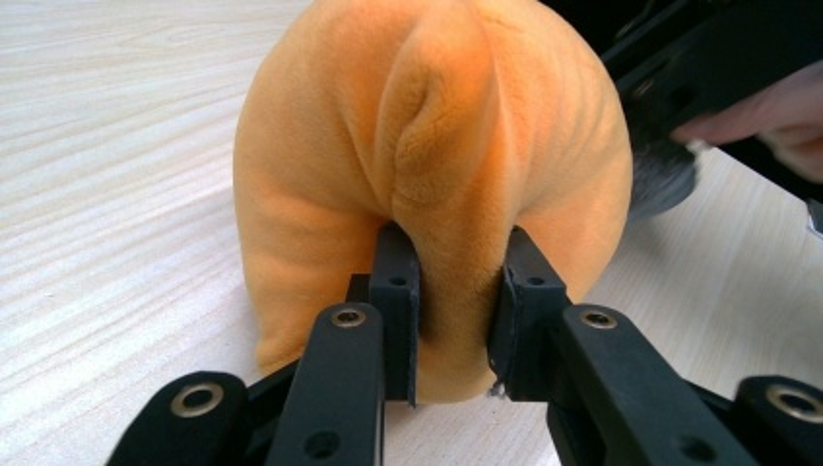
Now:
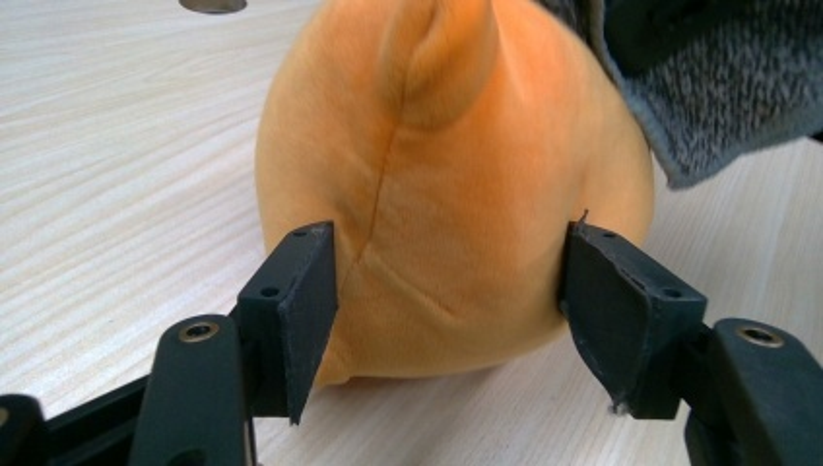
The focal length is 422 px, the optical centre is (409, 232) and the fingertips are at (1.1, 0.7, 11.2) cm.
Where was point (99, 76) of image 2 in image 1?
[69, 33]
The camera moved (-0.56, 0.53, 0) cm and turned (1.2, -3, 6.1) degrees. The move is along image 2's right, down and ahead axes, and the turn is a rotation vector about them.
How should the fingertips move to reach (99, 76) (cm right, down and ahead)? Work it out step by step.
In image 1: (69, 33)
Lens distortion: small
With the camera's turn undone = (69, 33) rotated by (-1.2, 3, -6.1) degrees = (89, 86)
Shift in x = 89 - 99 = -10 px
Pixels from centre = 89 - 409 = -320 px
Depth = (focal length * move right - pixels from centre * move ahead) / shift = (422 * (-0.56) - (-320) * 0) / (-10) = (-236.32 - 0) / (-10) = -236.32 / (-10) = 23.6 cm
Right of the camera ≈ -17.5 cm
Down from the camera ≈ -8.8 cm
Offset = (right, down, depth) - fingertips = (-17.5, -8.8, 23.6) - (1.1, 0.7, 11.2) = (-18.6, -9.5, 12.4) cm
If I closed now, would that point be between the fingertips? no
